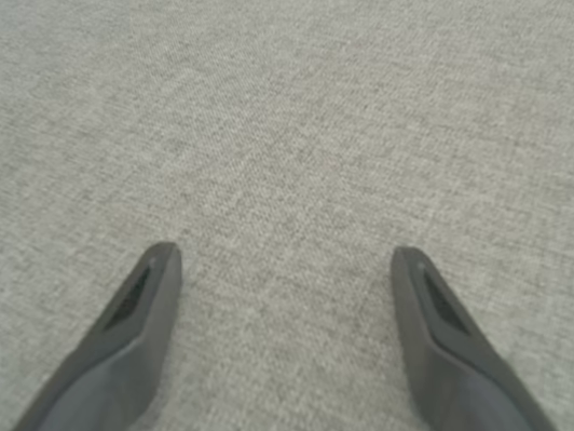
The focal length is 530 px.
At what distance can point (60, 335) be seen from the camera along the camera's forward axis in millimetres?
100

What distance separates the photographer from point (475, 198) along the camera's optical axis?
0.119 m

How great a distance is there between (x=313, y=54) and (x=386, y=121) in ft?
0.137

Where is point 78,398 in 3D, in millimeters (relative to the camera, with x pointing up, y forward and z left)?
(-25, 72, 29)

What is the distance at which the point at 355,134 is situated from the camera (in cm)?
13.7

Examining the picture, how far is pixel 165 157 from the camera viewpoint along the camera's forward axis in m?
0.134

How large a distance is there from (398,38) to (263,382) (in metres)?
0.125

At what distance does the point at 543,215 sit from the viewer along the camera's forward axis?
115 mm

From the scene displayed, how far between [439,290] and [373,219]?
0.027m

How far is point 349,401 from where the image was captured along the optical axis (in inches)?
3.48

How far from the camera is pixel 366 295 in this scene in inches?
4.03

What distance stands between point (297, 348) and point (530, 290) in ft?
0.150

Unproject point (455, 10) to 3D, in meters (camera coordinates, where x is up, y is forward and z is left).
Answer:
(0.072, 0.187, -0.060)

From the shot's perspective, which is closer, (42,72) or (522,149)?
(522,149)

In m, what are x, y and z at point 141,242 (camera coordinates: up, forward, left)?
(-0.006, 0.115, 0.032)

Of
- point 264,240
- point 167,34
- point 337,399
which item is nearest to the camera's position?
point 337,399

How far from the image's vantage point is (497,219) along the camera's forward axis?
0.375 feet

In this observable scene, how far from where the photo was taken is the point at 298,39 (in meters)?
0.175

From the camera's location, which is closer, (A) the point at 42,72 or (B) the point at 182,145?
(B) the point at 182,145

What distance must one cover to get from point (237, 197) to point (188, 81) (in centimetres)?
5.5

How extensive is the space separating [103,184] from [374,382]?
0.080m

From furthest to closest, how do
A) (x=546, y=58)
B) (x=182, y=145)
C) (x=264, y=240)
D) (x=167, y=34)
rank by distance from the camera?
(x=167, y=34)
(x=546, y=58)
(x=182, y=145)
(x=264, y=240)

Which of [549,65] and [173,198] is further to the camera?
[549,65]
